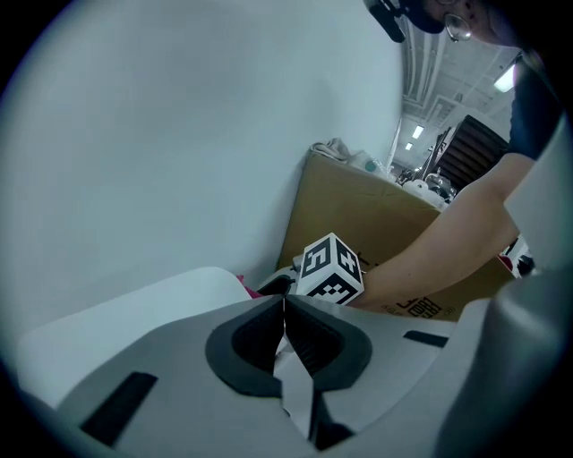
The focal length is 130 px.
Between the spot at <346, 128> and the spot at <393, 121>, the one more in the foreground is the spot at <346, 128>.
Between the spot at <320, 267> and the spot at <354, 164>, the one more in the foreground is the spot at <320, 267>.
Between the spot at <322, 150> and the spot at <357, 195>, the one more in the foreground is the spot at <357, 195>.
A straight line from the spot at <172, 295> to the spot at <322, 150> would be 0.46 m long.
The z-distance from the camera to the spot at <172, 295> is 0.11 m.
